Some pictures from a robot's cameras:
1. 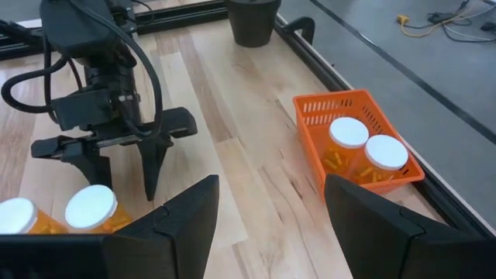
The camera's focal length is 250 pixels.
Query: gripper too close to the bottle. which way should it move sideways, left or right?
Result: right
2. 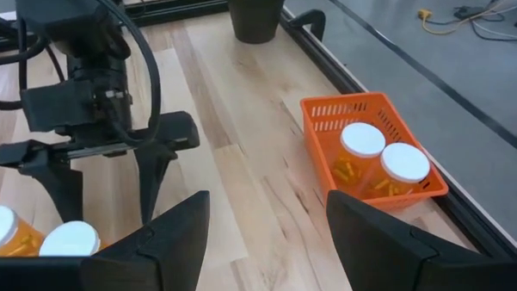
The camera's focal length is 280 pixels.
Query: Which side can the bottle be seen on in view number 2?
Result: left
